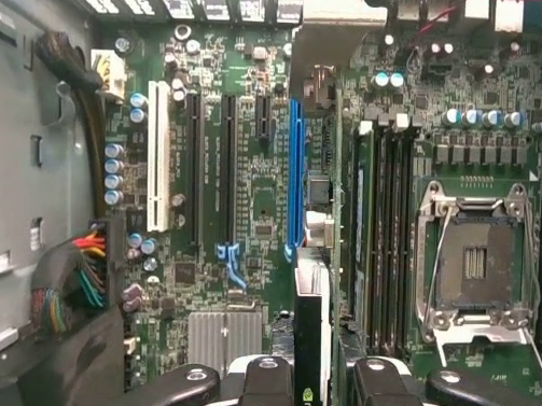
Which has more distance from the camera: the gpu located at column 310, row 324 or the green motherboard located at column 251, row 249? My answer is the green motherboard.
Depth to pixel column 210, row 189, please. Maybe 261 mm.
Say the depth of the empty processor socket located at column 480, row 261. 265 mm from the camera.
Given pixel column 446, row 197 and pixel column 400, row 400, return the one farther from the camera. Pixel column 446, row 197 is the more distant one.
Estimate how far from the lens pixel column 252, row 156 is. Roughly 261 mm from the viewpoint.
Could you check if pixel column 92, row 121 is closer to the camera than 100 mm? no
